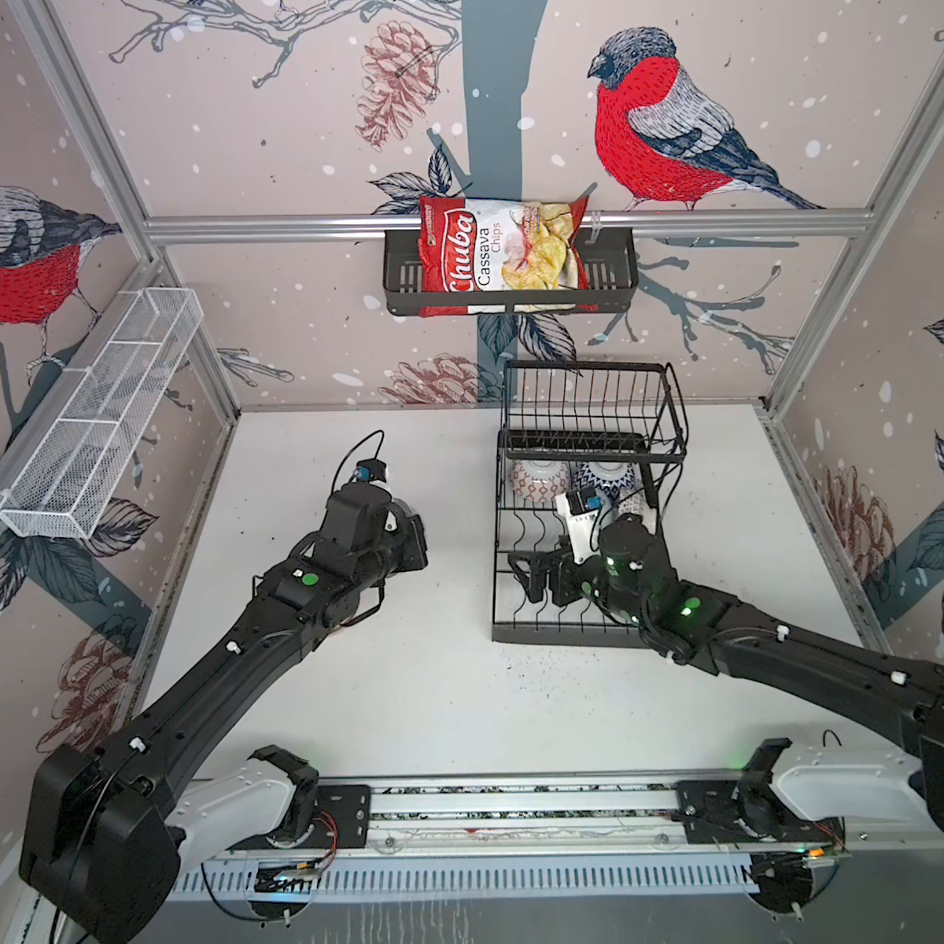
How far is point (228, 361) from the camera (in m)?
1.181
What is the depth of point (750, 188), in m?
0.929
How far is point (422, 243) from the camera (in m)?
0.892
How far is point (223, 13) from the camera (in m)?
0.750
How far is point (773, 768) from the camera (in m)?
0.649
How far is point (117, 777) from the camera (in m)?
0.404
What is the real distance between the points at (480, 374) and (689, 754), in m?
0.782
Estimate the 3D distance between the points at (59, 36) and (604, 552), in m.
0.942
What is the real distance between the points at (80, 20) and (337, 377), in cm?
66.3
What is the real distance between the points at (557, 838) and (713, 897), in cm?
19.4
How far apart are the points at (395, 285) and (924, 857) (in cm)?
110.6
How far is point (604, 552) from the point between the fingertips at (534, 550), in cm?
20.6
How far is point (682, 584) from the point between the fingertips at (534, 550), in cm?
22.4
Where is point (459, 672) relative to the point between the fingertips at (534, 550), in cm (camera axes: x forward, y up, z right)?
5.3, -19.5, -10.8
